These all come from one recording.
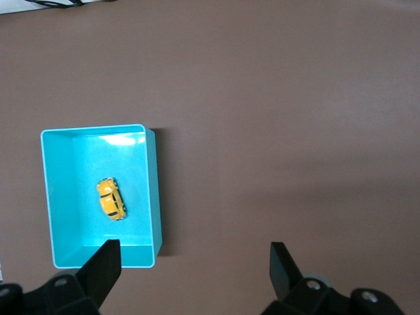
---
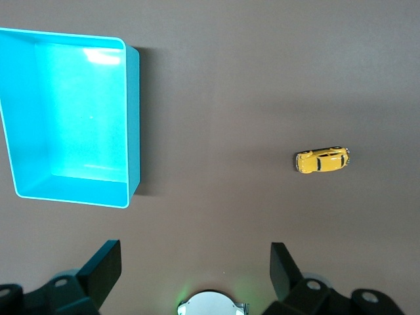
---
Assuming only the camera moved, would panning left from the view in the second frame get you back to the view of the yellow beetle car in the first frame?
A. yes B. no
B

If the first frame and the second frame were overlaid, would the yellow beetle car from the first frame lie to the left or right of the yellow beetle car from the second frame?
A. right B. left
B

